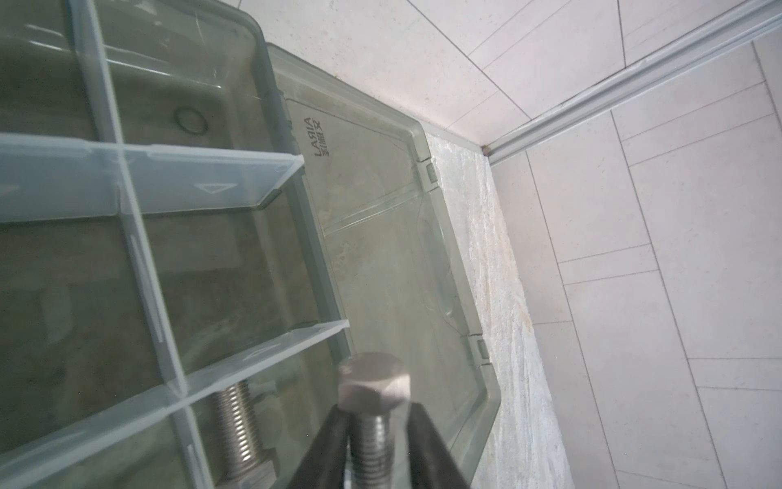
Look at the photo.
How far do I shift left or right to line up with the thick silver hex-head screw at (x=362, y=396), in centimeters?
0.4 cm left
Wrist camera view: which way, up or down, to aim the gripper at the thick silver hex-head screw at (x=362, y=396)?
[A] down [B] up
[B] up
